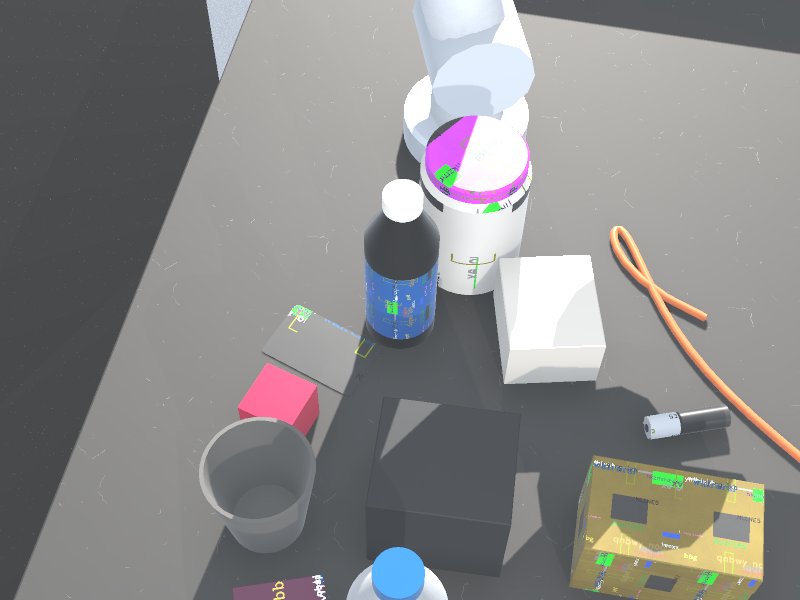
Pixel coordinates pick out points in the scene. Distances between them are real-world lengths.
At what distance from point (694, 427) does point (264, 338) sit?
1.158 ft

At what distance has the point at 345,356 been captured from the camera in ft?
3.129

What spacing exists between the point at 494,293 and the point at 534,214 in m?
0.101

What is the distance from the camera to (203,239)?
1020mm

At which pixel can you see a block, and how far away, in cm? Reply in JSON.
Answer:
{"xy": [281, 399], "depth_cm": 88.2}

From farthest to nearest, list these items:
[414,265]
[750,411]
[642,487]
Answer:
[750,411] > [414,265] > [642,487]

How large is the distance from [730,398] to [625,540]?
19.9cm

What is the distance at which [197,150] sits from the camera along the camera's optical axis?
1077 mm

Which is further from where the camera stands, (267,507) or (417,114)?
(417,114)

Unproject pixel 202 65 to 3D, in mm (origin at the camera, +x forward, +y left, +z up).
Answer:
(1754, 298, 353)

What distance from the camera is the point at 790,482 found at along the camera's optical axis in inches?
35.30

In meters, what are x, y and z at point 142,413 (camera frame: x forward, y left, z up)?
(0.923, 0.204, -0.090)

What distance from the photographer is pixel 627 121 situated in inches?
43.45

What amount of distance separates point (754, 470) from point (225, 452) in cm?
40.6

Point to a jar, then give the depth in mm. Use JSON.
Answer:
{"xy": [475, 198], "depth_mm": 881}

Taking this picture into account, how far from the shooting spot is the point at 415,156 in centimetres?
106.7

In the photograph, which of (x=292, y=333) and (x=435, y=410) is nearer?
(x=435, y=410)

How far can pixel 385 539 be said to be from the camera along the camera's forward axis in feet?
2.691

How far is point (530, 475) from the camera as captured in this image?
897mm
